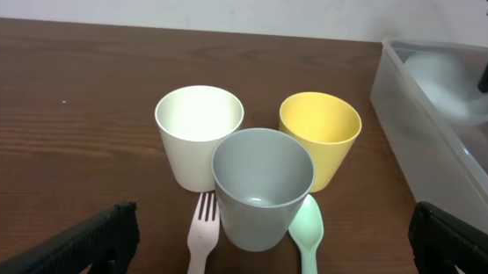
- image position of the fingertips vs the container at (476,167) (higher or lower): lower
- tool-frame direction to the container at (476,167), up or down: down
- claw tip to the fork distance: 179 mm
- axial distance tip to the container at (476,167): 109 mm
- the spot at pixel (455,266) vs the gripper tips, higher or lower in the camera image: lower
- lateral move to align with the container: right by 160 mm
